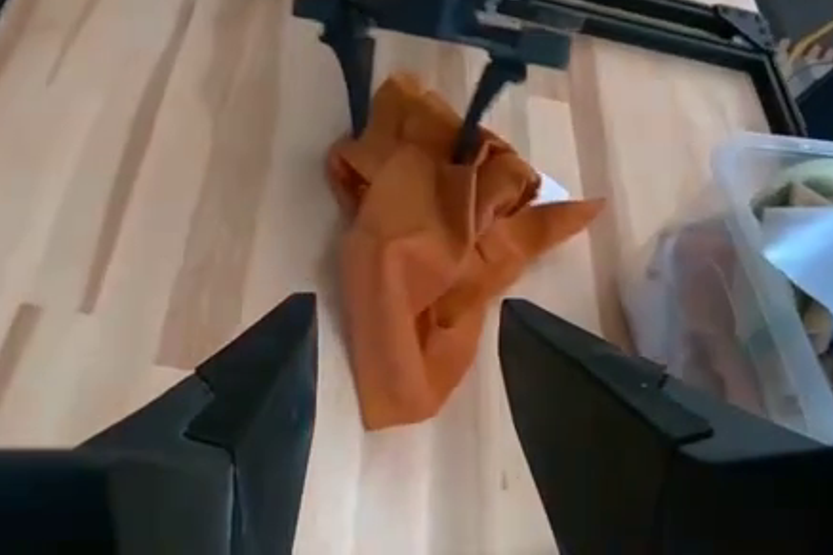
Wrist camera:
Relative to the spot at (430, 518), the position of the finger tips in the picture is higher.
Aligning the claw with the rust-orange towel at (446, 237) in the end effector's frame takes 4.8 cm to the right and 9.7 cm down.
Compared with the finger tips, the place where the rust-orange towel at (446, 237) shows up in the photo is higher.
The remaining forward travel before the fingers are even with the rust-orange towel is 26.9 cm.
